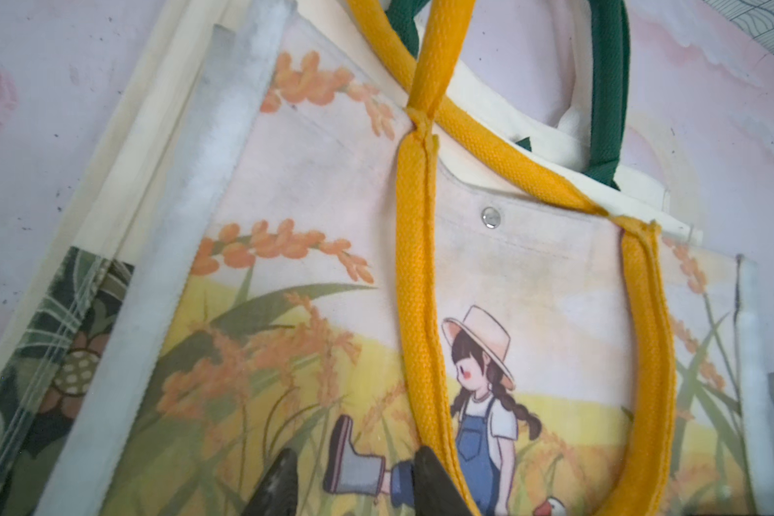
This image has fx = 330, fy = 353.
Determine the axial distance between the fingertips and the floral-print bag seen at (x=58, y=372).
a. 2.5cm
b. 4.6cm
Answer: a.
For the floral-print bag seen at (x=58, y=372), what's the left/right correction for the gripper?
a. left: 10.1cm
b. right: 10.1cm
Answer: a.
